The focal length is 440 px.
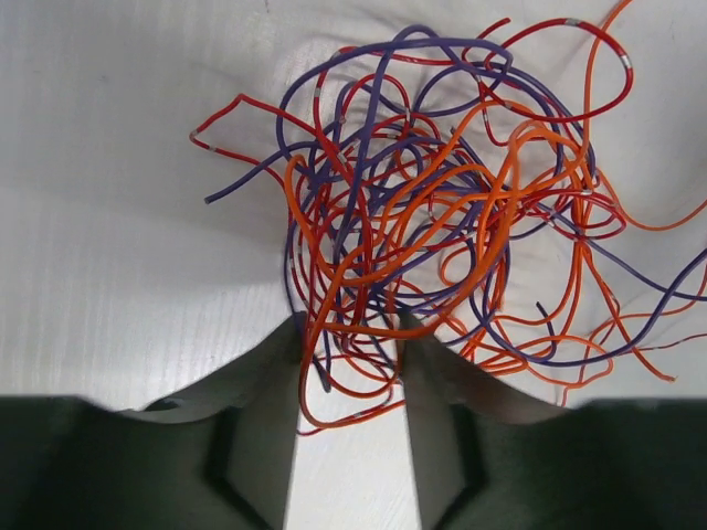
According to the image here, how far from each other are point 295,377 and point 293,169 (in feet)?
0.213

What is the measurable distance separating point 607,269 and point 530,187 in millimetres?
89

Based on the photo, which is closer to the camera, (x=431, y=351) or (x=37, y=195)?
(x=431, y=351)

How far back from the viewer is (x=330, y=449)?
8.58 inches

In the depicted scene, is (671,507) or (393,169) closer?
(671,507)

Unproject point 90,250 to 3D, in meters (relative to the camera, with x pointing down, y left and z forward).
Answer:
(-0.008, 0.080, 0.137)

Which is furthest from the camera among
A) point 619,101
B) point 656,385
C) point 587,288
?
point 656,385

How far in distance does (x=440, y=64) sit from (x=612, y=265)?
0.474 ft

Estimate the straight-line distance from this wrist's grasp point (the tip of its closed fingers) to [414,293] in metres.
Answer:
0.041

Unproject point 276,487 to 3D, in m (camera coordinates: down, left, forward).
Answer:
(0.052, 0.016, 0.104)

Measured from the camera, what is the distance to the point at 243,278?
0.158 meters

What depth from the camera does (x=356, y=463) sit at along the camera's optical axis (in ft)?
0.752

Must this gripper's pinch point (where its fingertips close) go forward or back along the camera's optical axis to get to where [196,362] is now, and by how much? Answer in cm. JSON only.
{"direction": "forward", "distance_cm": 2.0}

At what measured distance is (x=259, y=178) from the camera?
14.2 centimetres

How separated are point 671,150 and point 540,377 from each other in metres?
0.131

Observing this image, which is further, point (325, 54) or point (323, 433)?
point (323, 433)

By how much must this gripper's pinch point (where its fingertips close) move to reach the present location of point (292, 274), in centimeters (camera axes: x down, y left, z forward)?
(-1.8, 1.7, 1.1)

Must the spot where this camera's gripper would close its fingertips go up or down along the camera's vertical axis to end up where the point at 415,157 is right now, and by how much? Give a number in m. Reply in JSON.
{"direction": "up", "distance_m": 0.057}

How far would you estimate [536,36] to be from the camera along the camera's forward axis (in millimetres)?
145

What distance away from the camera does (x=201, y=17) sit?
0.116 meters

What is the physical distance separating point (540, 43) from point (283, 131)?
0.097 m

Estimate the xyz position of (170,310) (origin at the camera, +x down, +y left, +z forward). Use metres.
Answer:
(0.012, 0.062, 0.155)

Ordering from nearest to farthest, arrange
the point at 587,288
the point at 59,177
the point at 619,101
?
the point at 59,177 < the point at 619,101 < the point at 587,288

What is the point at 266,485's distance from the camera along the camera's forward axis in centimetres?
9.3

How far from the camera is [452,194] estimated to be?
154mm

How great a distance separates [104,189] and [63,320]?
0.163 ft

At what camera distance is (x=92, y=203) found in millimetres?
131
